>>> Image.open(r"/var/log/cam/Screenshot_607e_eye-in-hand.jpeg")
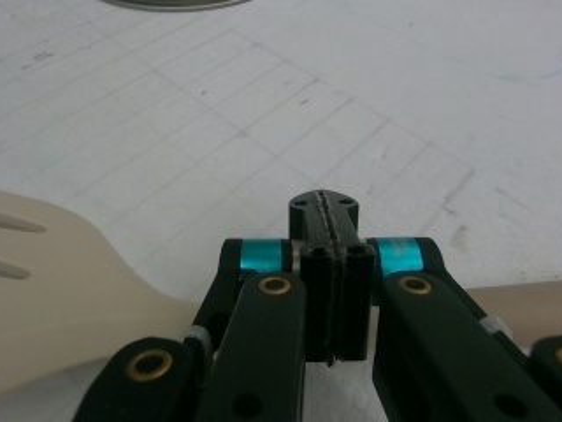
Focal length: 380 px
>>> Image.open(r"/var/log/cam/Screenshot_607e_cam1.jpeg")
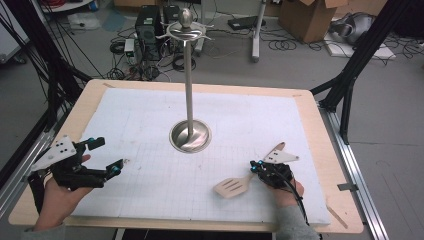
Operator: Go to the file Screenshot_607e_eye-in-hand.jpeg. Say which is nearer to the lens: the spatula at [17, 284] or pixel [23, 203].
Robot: The spatula at [17, 284]
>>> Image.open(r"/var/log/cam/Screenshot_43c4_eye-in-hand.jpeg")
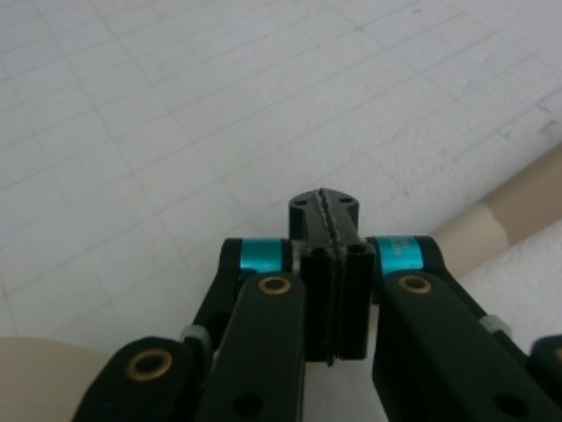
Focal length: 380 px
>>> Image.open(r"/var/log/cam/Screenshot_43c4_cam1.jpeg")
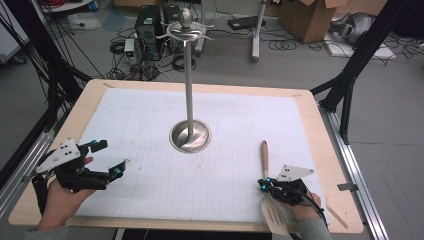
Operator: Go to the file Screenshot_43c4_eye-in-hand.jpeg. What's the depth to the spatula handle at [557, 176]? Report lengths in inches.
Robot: ~4.7 inches
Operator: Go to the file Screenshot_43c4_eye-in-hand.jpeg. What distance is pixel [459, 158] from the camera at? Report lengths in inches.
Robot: ~5.3 inches
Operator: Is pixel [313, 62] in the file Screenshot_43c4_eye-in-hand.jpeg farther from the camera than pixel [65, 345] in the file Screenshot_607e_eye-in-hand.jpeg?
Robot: Yes
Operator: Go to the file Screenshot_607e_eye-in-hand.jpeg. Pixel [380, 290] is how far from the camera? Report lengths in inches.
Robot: ~2.7 inches
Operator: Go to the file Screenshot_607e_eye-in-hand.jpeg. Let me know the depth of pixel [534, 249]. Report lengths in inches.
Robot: ~5.1 inches
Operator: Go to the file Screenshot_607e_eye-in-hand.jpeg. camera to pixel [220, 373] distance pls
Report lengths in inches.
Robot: ~2.0 inches
